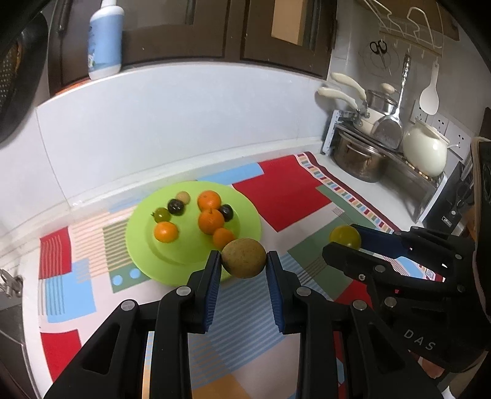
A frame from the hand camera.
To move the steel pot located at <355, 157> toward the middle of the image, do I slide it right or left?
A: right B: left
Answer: B
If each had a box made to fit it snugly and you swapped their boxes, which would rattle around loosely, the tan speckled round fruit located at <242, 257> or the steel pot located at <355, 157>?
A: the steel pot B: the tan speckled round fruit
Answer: B
